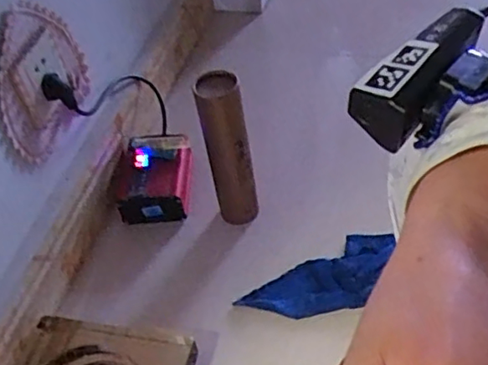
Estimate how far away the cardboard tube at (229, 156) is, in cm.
77.2
